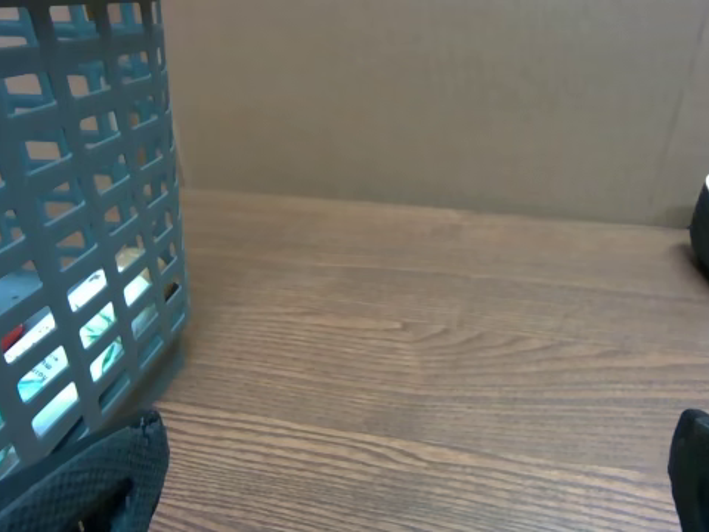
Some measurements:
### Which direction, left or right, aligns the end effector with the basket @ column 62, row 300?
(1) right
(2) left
(2) left

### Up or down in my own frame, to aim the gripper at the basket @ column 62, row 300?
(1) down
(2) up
(1) down

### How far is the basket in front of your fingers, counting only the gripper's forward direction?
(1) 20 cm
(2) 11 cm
(2) 11 cm

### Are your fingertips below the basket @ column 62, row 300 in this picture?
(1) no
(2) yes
(2) yes

